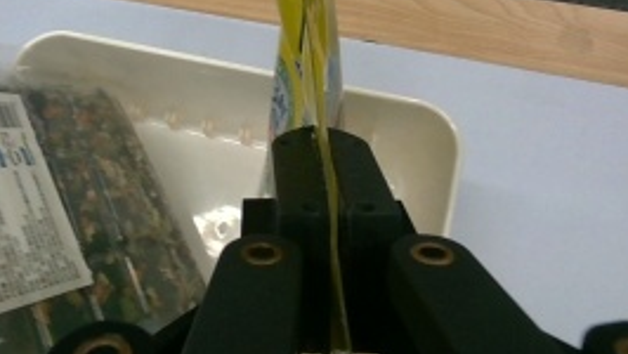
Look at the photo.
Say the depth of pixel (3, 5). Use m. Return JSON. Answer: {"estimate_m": 0.366}
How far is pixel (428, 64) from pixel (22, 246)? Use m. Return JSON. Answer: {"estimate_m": 0.270}
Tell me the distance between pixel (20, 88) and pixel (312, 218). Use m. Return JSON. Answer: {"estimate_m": 0.208}
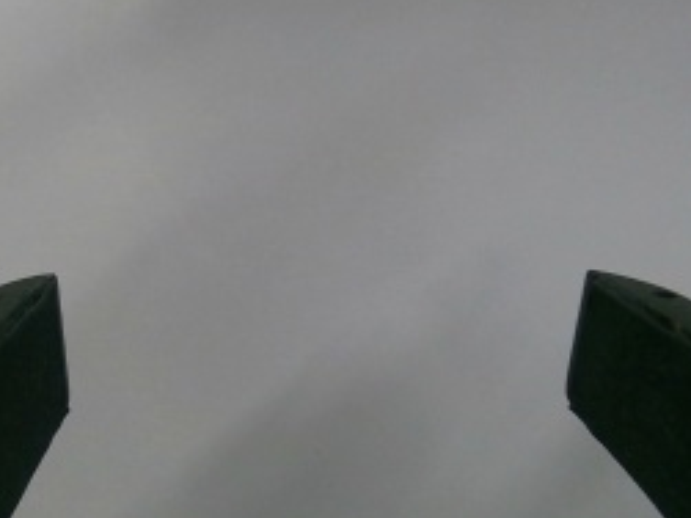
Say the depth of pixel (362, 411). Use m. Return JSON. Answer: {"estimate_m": 0.140}
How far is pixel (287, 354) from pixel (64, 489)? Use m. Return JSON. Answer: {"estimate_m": 0.063}
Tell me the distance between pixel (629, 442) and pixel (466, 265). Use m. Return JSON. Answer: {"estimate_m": 0.071}
